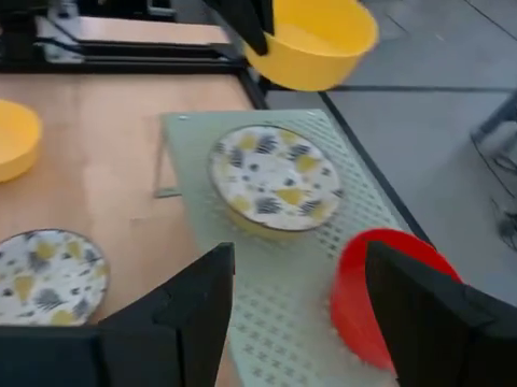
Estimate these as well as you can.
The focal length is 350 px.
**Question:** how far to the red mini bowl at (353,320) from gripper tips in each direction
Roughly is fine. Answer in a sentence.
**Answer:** To touch the red mini bowl at (353,320), the robot must shift its gripper 6 cm right, 12 cm down and 11 cm forward.

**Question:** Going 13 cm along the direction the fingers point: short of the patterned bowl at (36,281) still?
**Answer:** yep

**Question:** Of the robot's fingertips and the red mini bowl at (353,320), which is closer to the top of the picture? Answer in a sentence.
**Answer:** The robot's fingertips are closer to the top edge than the red mini bowl at (353,320).

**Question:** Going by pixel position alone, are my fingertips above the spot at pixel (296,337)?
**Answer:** Yep.

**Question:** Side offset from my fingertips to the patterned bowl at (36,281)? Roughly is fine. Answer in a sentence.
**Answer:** To line the gripper up with the patterned bowl at (36,281), it needs to move 25 cm left.

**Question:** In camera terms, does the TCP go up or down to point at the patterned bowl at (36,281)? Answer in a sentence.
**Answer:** In the wrist camera image, pointing straight at the patterned bowl at (36,281) requires the gripper to move down.

